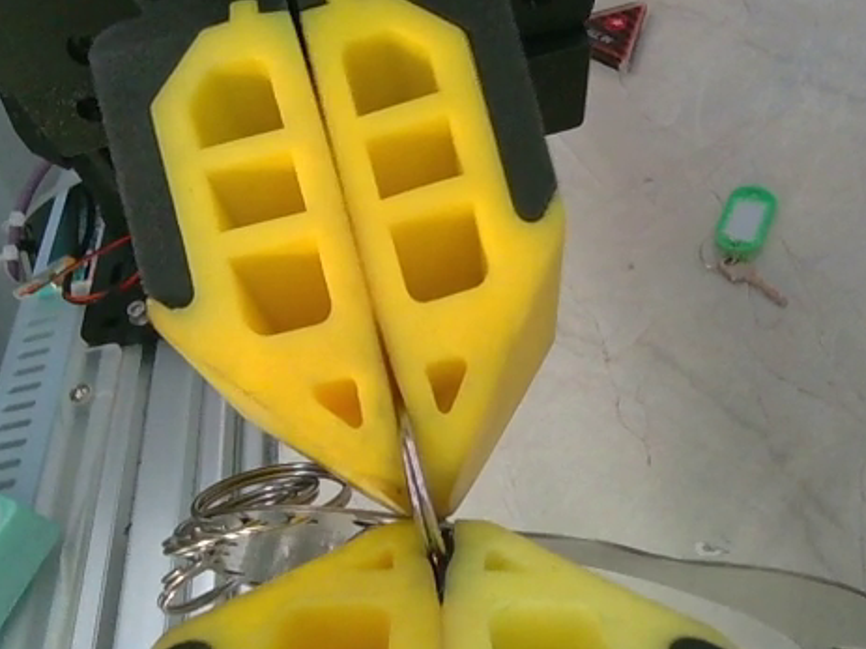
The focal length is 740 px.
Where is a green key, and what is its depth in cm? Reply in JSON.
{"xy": [747, 217], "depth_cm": 35.3}
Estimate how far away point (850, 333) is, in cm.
30.9
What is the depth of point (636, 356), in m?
0.322
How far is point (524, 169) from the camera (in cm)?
8.7
